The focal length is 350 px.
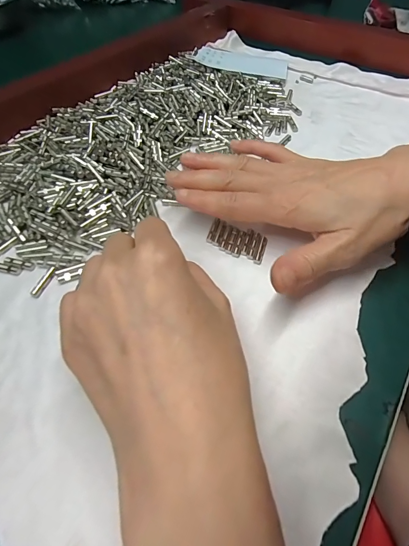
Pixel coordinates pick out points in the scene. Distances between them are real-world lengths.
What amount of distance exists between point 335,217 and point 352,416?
0.323 feet

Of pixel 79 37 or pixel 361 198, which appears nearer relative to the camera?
pixel 361 198

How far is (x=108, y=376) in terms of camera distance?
5.70 inches

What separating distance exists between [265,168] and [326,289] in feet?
0.283

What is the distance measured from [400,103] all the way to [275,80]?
0.131 m

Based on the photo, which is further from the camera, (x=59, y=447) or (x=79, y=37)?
(x=79, y=37)

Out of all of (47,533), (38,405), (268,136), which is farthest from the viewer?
(268,136)

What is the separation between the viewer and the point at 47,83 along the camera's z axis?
0.972 feet

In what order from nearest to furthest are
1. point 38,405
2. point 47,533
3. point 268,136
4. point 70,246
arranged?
point 47,533, point 38,405, point 70,246, point 268,136

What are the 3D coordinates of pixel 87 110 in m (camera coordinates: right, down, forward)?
(-0.111, -0.155, 0.306)

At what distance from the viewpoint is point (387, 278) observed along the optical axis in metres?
0.222

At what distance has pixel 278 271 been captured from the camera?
186 mm

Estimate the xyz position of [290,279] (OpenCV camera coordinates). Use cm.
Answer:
(4.5, 0.1, 18.5)

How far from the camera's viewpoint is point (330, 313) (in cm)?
21.1

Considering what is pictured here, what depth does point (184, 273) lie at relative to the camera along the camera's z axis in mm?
149

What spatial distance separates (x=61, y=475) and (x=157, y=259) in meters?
0.108

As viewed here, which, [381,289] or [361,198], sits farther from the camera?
[381,289]

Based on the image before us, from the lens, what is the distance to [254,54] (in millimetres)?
376

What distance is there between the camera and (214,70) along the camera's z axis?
337mm

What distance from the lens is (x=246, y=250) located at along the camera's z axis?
0.231m

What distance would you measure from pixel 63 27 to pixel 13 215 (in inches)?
16.08

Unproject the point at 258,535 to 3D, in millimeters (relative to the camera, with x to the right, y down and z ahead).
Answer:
(16, 72, 123)

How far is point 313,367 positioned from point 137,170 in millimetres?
186
